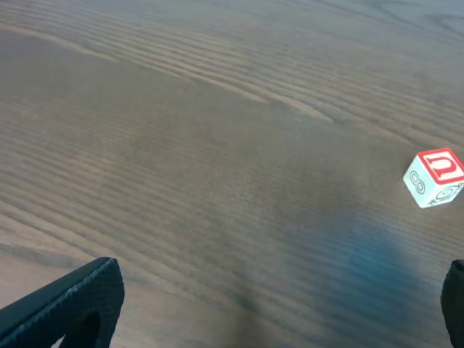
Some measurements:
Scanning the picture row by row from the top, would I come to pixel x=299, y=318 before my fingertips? no
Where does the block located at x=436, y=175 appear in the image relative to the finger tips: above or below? above
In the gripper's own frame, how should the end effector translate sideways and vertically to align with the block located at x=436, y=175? right 0.112 m / down 0.051 m
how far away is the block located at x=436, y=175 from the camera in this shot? approximately 0.249 m
